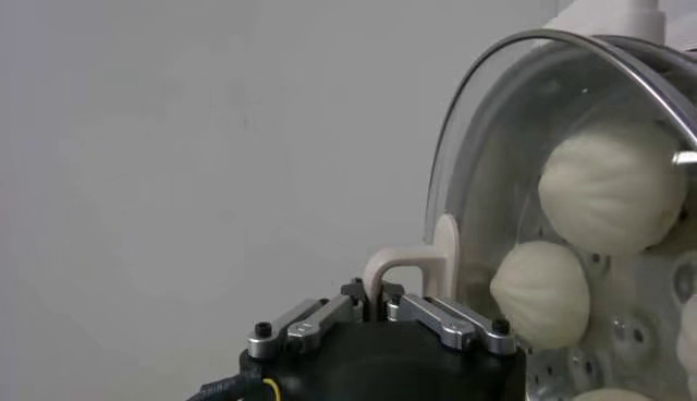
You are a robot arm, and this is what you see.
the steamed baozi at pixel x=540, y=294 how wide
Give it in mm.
61 mm.
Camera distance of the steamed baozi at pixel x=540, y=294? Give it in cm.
23.7 cm.
